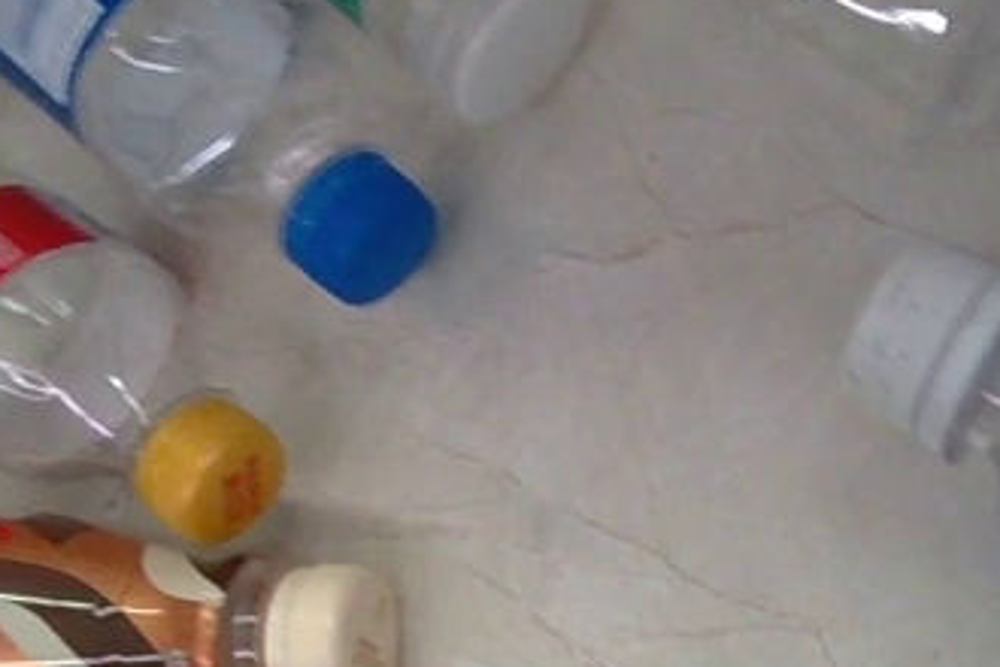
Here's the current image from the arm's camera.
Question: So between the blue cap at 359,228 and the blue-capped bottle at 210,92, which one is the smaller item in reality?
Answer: The blue cap.

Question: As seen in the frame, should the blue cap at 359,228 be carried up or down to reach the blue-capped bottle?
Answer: Up.

